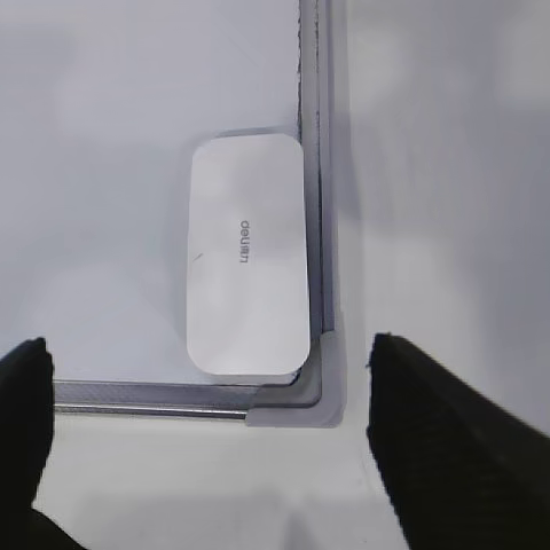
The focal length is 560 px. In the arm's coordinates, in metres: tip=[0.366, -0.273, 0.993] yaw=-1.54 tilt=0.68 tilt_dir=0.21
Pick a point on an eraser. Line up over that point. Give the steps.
Eraser: pixel (250, 253)
Spot straight below the gripper: (250, 383)
Error right in the image ~ 0.001 m
Error up in the image ~ 0.071 m
Image right, in the arm's axes = (cos(yaw), sin(yaw)) = (cos(-1.54), sin(-1.54)) = (0.031, -1.000)
Image up, in the arm's axes = (-sin(yaw), cos(yaw)) = (1.000, 0.031)
Move = error right * image right + error up * image up = 0.001 * (0.031, -1.000) + 0.071 * (1.000, 0.031) = (0.071, 0.001) m
Target = tip + move = (0.366, -0.273) + (0.071, 0.001) = (0.437, -0.272) m
Length of the move = sqrt(0.071**2 + 0.001**2) = 0.071 m
Lined up before moving (within 0.02 m)? 0.071 >= 0.02, so no
